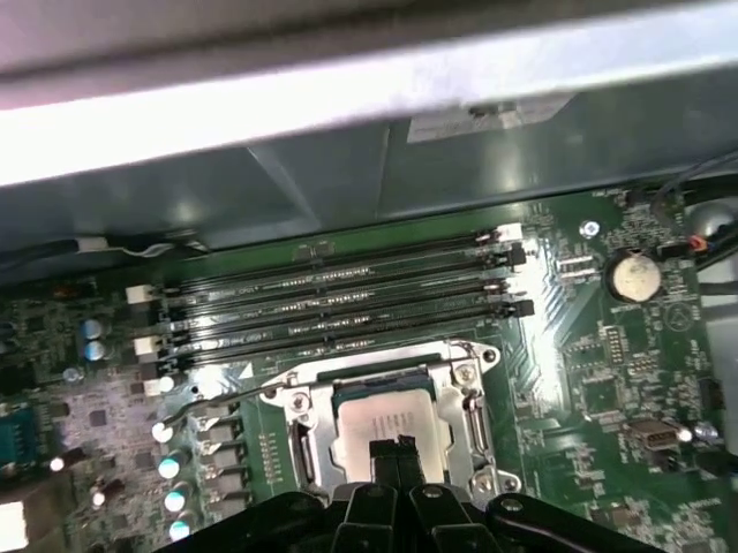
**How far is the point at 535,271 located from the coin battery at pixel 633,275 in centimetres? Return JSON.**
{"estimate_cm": 4}

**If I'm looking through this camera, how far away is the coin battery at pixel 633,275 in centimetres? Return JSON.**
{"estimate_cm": 19}

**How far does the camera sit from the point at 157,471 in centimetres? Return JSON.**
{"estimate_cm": 19}

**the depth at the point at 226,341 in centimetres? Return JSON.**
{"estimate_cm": 19}

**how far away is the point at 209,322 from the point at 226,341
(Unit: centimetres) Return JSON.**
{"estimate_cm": 1}

